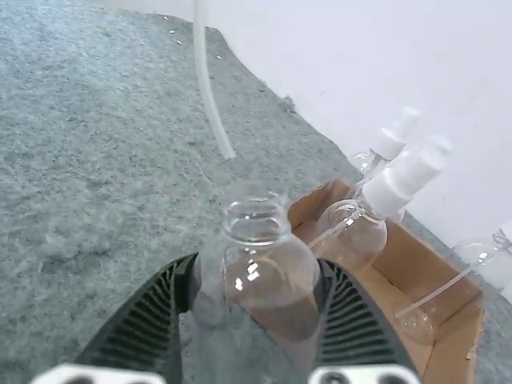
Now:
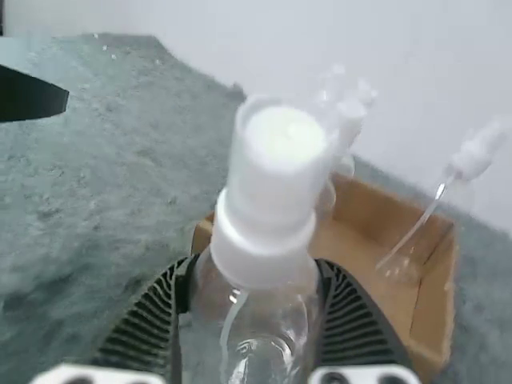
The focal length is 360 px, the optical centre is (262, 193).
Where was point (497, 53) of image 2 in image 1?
out of view
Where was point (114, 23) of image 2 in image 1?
[184, 10]
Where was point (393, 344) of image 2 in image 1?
on the gripper
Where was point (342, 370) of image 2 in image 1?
on the gripper
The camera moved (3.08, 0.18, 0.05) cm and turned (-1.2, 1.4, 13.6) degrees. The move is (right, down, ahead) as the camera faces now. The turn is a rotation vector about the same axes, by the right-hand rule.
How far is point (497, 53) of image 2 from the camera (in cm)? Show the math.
Match in image 1: out of view, so can't triangulate
Depth by eye ~ 35.2 cm
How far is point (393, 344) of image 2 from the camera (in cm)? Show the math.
Match in image 1: it moves with the camera, so can't triangulate
Depth by eye ~ 8.5 cm
